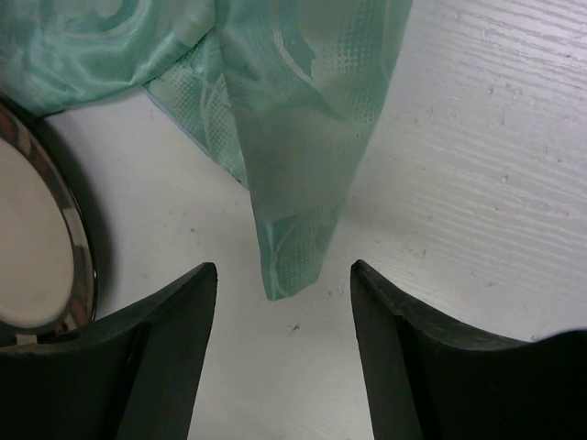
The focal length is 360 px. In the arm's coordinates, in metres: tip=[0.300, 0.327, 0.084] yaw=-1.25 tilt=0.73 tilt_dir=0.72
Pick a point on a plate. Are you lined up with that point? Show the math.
Plate: at (32, 247)
Going straight down, the gripper lands at: (305, 248)
Error right in the image ≈ -0.219 m
Error up in the image ≈ -0.022 m
Image right, in the arm's axes = (cos(yaw), sin(yaw)) = (cos(-1.25), sin(-1.25)) = (0.315, -0.949)
Image up, in the arm's axes = (-sin(yaw), cos(yaw)) = (0.949, 0.315)
Move = error right · image right + error up · image up = -0.219 · (0.315, -0.949) + (-0.022) · (0.949, 0.315) = (-0.090, 0.201) m
New position = tip + move = (0.300, 0.327) + (-0.090, 0.201) = (0.210, 0.528) m
Length of the move = √((-0.090)² + 0.201²) = 0.220 m
Lined up (within 0.02 m)? 0.220 ≥ 0.02, so no
